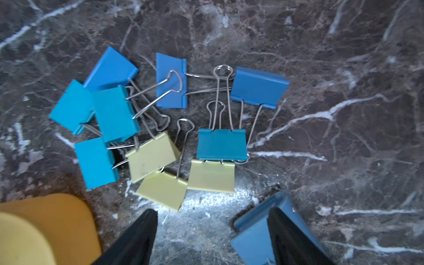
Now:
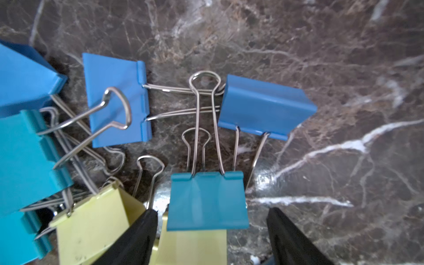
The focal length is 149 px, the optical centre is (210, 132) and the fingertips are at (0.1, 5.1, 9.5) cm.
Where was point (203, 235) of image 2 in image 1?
[218, 171]
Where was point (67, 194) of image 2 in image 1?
[136, 139]
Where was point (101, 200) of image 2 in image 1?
[158, 141]
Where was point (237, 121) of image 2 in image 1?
[242, 96]
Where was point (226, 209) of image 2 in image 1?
[234, 147]
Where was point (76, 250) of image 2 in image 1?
[141, 169]
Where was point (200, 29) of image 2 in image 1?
[220, 40]
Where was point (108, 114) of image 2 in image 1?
[168, 86]
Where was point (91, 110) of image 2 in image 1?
[159, 83]
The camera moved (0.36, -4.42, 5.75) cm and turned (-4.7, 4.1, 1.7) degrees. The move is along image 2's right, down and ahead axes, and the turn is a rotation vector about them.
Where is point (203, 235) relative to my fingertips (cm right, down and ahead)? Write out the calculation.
In image 1: (218, 171)
Lens distortion: small
Corrected for the turn = (218, 171) rotated by (4.7, -4.1, -1.7) degrees = (208, 158)
Disparity in y = 158 - 235 = -77 px
Pixels from centre = 158 - 132 = 26 px
Depth = (focal length * move down - pixels from centre * move ahead) / disparity = (149 * (-4.42) - 26 * 5.75) / (-77) = (-658.58 - 149.5) / (-77) = -808.08 / (-77) = 10.5 cm
Right of the camera ≈ -0.5 cm
Down from the camera ≈ 6.7 cm
From the fingertips = (right, down, depth) - fingertips = (-0.5, 6.7, 10.5) - (0.1, 5.1, 9.5) = (-0.6, 1.6, 1.0) cm
If I closed now, would that point be between the fingertips? no
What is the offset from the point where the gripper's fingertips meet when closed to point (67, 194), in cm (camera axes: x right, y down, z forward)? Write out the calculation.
In image 1: (136, 139)
Lens distortion: small
Corrected for the turn = (136, 139) rotated by (4.7, -4.1, -1.7) degrees = (122, 129)
Disparity in y = 129 - 194 = -65 px
Pixels from centre = 129 - 132 = -3 px
Depth = (focal length * move down - pixels from centre * move ahead) / disparity = (149 * (-4.42) - (-3) * 5.75) / (-65) = (-658.58 - (-17.25)) / (-65) = -641.33 / (-65) = 9.9 cm
Right of the camera ≈ -9.5 cm
Down from the camera ≈ 3.8 cm
From the fingertips = (right, down, depth) - fingertips = (-9.5, 3.8, 9.9) - (0.1, 5.1, 9.5) = (-9.6, -1.3, 0.4) cm
If I closed now, would that point be between the fingertips? no
